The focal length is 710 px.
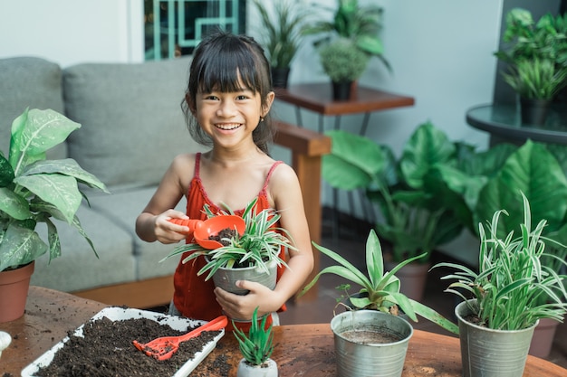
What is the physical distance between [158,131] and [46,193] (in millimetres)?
1705

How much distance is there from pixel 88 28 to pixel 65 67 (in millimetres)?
209

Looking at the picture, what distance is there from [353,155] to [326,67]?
0.54 m

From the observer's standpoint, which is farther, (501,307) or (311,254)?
(311,254)

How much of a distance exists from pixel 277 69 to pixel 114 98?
38.6 inches

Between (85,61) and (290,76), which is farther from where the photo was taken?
(290,76)

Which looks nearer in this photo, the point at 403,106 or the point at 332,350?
the point at 332,350

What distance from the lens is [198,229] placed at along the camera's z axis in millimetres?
1327

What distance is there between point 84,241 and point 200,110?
119 centimetres

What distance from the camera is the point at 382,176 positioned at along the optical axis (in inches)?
135

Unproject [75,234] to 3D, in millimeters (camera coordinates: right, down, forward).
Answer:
(-730, 162, 2510)

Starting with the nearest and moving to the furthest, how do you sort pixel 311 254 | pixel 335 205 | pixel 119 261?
pixel 311 254, pixel 119 261, pixel 335 205

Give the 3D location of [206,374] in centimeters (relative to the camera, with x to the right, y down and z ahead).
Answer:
(-14, 33, 127)

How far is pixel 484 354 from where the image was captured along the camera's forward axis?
120 centimetres

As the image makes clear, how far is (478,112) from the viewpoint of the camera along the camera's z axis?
2.92 metres

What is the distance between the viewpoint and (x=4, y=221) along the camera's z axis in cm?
146

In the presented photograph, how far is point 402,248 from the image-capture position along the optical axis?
3201 mm

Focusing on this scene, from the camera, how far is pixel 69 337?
130 centimetres

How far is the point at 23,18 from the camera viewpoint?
3047 millimetres

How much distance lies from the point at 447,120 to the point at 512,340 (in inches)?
96.6

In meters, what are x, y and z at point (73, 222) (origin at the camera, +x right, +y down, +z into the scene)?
(-0.43, 0.07, 1.48)

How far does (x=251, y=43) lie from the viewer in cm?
155

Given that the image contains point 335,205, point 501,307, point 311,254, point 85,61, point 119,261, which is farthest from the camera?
point 335,205
